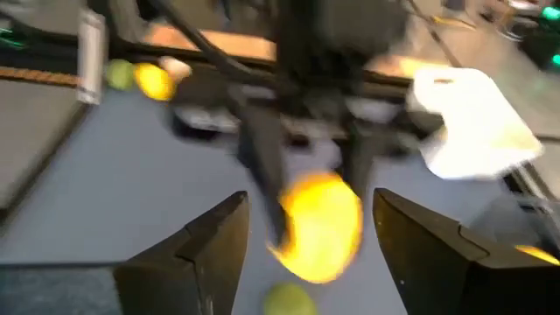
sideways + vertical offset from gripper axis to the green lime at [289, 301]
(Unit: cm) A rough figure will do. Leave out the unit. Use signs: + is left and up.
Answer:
[+0, -18]
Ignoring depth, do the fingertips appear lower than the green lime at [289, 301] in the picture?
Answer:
No
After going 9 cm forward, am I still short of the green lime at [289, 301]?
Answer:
Yes
